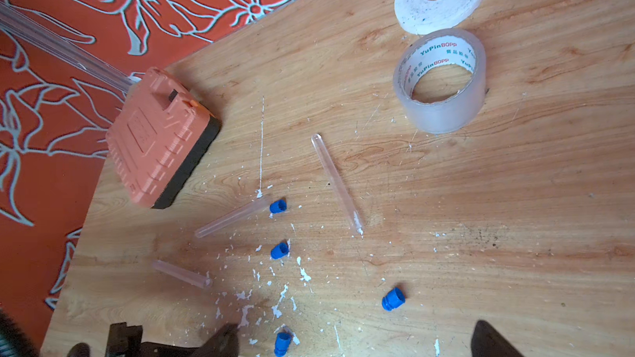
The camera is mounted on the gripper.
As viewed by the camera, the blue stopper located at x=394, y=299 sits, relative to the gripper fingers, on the right.
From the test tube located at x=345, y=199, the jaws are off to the right as seen in the photo.
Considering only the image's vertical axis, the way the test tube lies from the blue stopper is up.
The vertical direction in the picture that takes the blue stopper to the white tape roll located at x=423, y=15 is up.
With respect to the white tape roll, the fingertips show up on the left side of the frame.
